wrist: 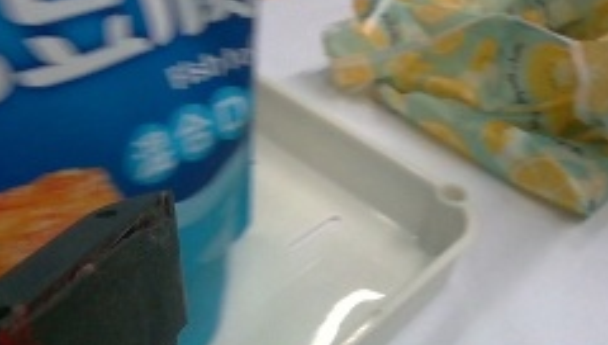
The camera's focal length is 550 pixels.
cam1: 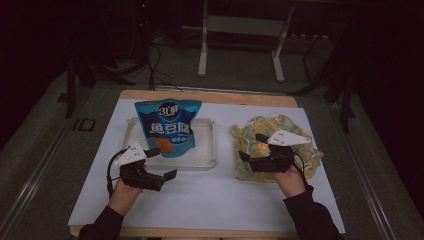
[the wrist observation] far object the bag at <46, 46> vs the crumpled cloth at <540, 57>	crumpled cloth
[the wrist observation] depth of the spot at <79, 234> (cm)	7.9
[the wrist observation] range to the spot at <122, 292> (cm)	7.8
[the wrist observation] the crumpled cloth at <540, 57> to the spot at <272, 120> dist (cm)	16.5
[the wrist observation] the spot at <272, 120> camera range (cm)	33.1
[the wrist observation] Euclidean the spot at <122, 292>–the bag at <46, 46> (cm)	8.1
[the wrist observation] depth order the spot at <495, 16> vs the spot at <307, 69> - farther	spot at <307, 69>
